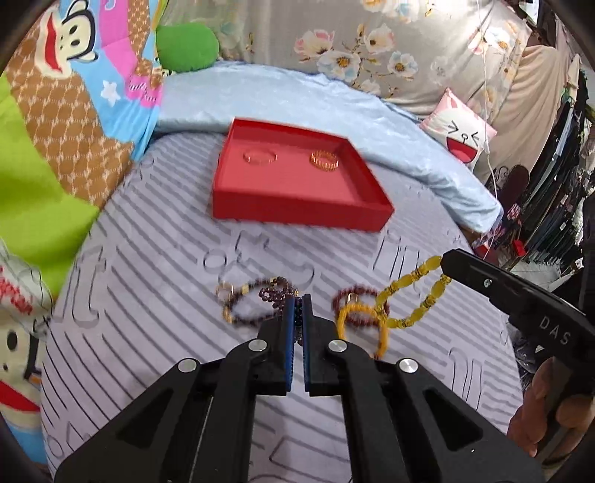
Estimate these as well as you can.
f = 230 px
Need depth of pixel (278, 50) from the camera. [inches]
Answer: About 32.3 in from the camera.
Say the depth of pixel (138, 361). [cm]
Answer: Its depth is about 14.2 cm.
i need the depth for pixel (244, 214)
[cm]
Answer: Around 26.9 cm.
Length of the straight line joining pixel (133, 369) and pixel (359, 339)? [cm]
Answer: 22.0 cm
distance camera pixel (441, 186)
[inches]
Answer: Approximately 21.7 in.
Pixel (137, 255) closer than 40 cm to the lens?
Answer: yes
